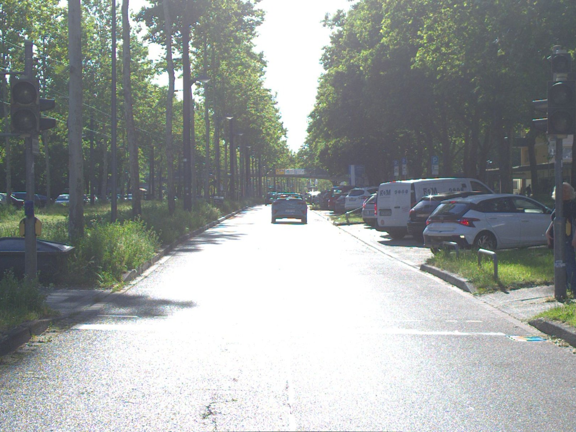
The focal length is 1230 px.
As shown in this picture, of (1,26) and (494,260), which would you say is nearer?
(494,260)

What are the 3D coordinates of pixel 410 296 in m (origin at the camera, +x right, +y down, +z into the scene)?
(1.84, 1.19, 18.42)

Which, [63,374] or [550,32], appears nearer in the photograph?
[63,374]

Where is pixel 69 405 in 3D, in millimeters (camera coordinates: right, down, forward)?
(-1539, 1328, 8716)

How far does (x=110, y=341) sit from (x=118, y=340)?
16 centimetres

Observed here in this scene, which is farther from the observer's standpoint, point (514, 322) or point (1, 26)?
point (1, 26)

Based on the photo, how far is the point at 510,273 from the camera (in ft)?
66.0

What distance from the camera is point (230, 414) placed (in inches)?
334

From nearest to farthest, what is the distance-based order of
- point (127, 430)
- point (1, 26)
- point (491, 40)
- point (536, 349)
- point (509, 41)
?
1. point (127, 430)
2. point (536, 349)
3. point (509, 41)
4. point (491, 40)
5. point (1, 26)

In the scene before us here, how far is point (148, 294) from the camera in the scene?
1807 cm

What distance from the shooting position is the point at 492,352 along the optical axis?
1211cm

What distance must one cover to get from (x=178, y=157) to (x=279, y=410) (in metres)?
37.5

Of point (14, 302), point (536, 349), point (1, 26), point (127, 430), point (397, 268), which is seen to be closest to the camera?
point (127, 430)

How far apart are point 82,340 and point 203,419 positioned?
4.31 meters

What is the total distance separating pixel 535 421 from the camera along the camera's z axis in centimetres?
833

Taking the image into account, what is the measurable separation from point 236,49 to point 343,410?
60.4 m

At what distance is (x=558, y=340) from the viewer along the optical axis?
13.3 m

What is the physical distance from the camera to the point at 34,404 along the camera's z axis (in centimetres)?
877

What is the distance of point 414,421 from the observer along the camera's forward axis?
325 inches

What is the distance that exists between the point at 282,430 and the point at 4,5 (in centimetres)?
6227

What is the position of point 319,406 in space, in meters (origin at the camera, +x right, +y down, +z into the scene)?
(0.23, 1.36, 8.86)

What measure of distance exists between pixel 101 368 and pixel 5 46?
59.4 m

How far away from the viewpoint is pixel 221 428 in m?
8.00
